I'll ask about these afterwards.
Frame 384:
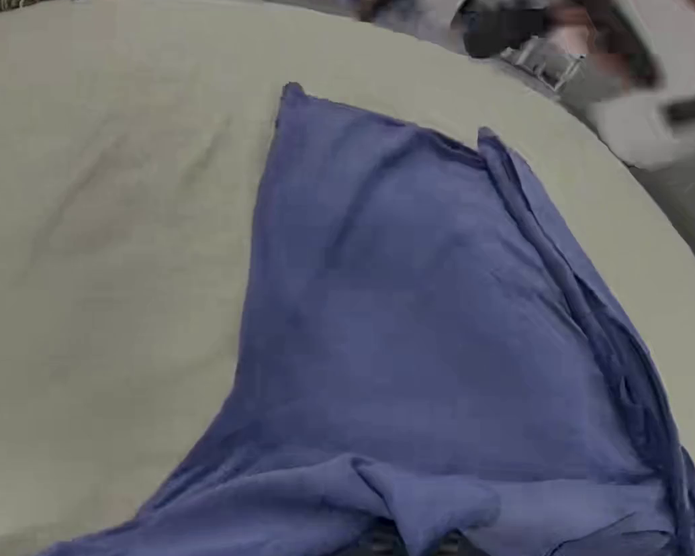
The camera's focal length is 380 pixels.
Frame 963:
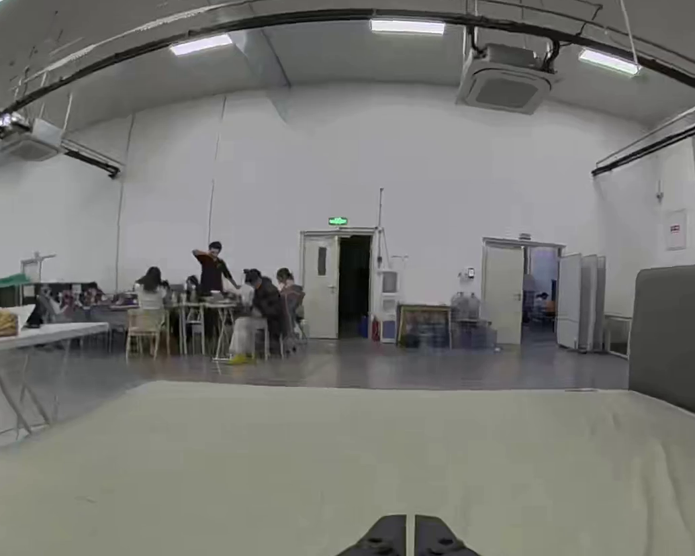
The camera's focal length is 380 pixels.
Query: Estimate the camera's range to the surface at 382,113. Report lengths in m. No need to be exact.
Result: 7.44 m
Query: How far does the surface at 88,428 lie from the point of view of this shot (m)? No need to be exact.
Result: 0.84 m
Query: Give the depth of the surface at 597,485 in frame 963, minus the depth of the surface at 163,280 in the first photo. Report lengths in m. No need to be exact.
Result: 0.30 m
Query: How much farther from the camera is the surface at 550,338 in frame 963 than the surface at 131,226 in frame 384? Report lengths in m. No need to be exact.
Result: 7.31 m
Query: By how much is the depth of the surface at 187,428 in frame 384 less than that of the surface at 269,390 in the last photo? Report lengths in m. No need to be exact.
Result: 1.16 m
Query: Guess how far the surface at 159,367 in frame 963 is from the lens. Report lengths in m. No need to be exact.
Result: 4.40 m
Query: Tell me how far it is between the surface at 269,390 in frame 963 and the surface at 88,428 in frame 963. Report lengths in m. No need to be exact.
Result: 0.64 m
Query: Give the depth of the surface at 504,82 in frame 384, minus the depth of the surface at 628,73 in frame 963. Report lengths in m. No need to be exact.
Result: -4.23 m
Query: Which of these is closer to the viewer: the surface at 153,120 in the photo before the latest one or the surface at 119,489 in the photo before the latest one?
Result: the surface at 119,489 in the photo before the latest one
